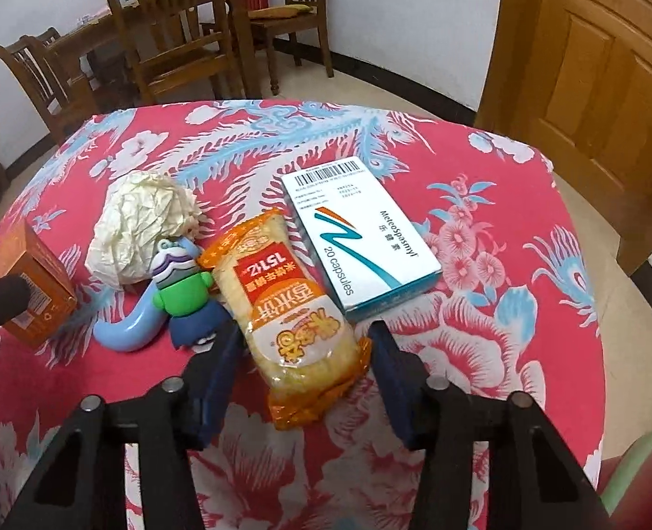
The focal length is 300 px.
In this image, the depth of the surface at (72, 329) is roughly 5.0 inches.
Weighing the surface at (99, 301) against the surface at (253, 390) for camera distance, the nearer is the surface at (253, 390).
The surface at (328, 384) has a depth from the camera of 4.0 inches.
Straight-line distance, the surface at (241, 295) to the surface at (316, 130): 6.3 inches.
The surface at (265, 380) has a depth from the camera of 4.1 inches.
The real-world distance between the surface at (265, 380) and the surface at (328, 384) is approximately 0.9 inches.
